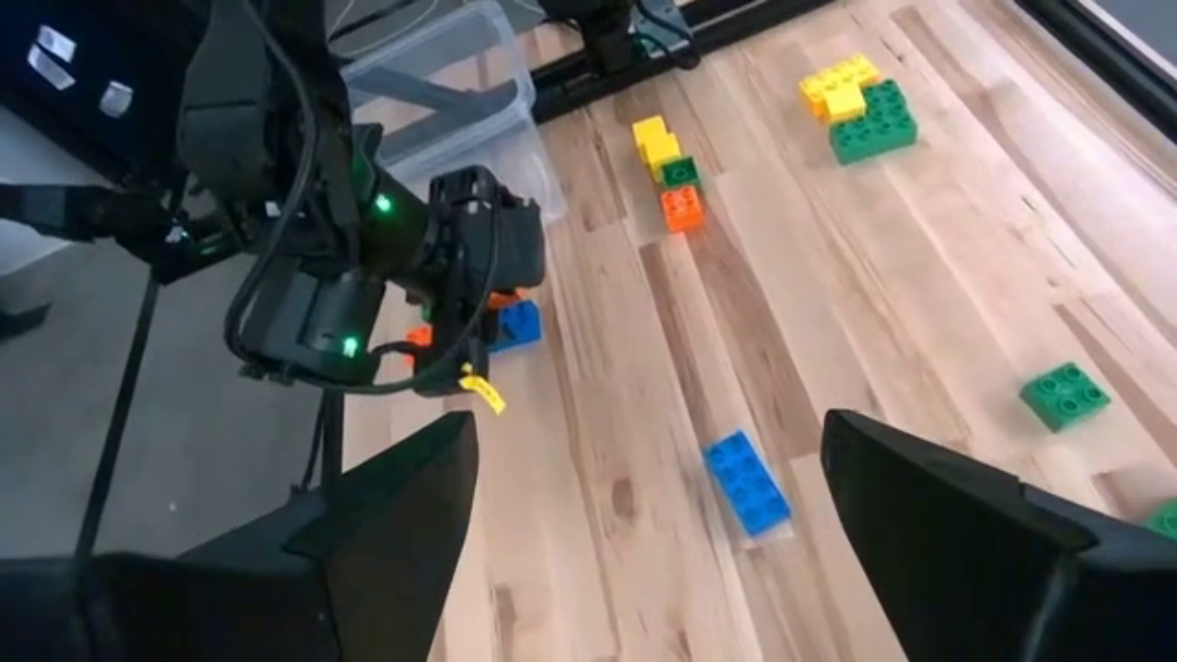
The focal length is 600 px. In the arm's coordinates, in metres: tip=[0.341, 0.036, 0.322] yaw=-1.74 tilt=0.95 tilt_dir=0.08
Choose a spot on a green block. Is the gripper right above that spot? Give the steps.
Green block: pixel (1063, 396)
Spot straight below the gripper: (788, 619)
Error right in the image ~ 0.189 m
Error up in the image ~ 0.119 m
Image right, in the arm's axes = (cos(yaw), sin(yaw)) = (cos(-1.74), sin(-1.74)) = (-0.168, -0.986)
Image up, in the arm's axes = (-sin(yaw), cos(yaw)) = (0.986, -0.168)
Move = error right * image right + error up * image up = 0.189 * (-0.168, -0.986) + 0.119 * (0.986, -0.168) = (0.086, -0.206) m
Goal = tip + move = (0.341, 0.036) + (0.086, -0.206) = (0.427, -0.170) m
Distance to move = sqrt(0.086**2 + (-0.206)**2) = 0.223 m
Lined up (within 0.02 m)? 0.223 >= 0.02, so no
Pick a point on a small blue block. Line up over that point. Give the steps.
Small blue block: pixel (758, 502)
Spot straight below the gripper: (788, 619)
Error right in the image ~ -0.008 m
Error up in the image ~ 0.070 m
Image right, in the arm's axes = (cos(yaw), sin(yaw)) = (cos(-1.74), sin(-1.74)) = (-0.168, -0.986)
Image up, in the arm's axes = (-sin(yaw), cos(yaw)) = (0.986, -0.168)
Move = error right * image right + error up * image up = -0.008 * (-0.168, -0.986) + 0.070 * (0.986, -0.168) = (0.070, -0.004) m
Goal = tip + move = (0.341, 0.036) + (0.070, -0.004) = (0.411, 0.032) m
Distance to move = sqrt(0.070**2 + (-0.004)**2) = 0.070 m
Lined up already (within 0.02 m)? 0.070 >= 0.02, so no
